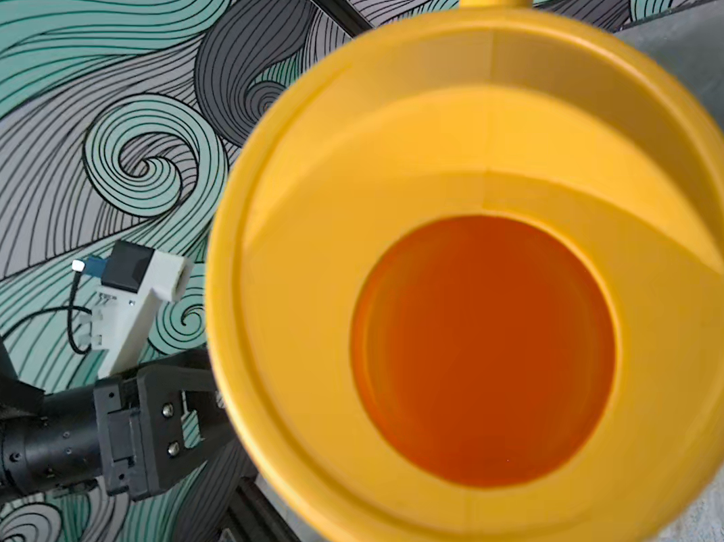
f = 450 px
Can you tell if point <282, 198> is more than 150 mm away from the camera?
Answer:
no
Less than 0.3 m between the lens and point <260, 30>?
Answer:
no
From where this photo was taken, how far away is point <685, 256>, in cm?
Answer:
roughly 6.2 cm
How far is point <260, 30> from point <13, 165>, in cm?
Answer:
roughly 37.2 cm
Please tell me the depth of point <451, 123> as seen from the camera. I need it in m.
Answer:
roughly 0.070 m
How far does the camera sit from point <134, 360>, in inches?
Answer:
roughly 12.3 in
